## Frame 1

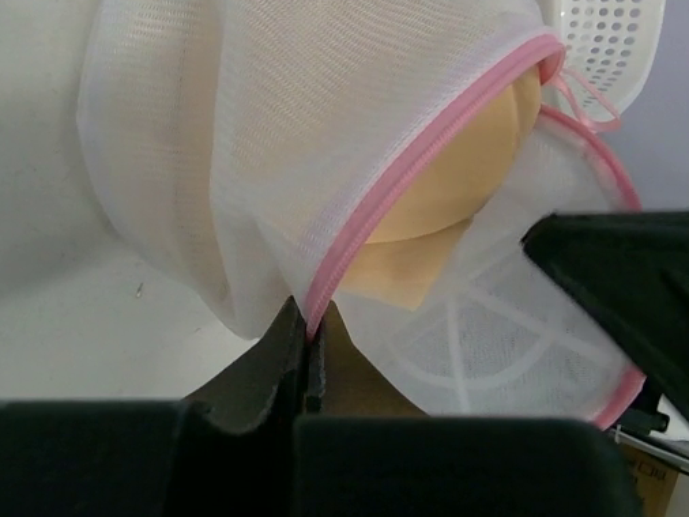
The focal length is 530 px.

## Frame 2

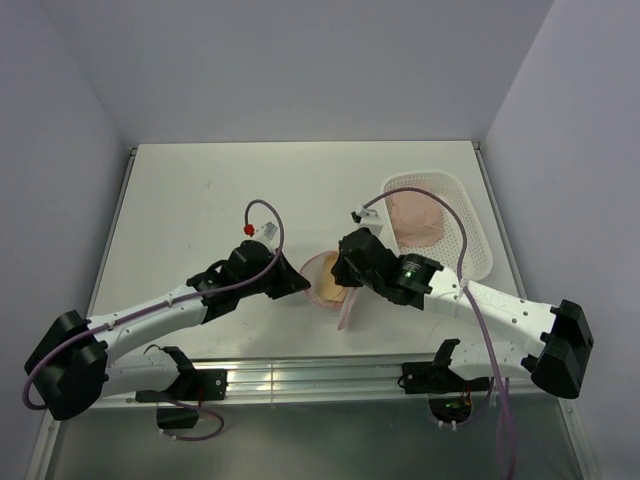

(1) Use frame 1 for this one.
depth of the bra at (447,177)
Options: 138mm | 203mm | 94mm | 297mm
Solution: 203mm
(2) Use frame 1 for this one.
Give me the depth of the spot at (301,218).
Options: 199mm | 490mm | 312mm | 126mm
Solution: 126mm
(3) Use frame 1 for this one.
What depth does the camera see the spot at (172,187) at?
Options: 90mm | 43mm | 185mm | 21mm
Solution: 185mm
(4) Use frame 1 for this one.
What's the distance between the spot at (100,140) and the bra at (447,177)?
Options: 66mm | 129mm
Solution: 129mm
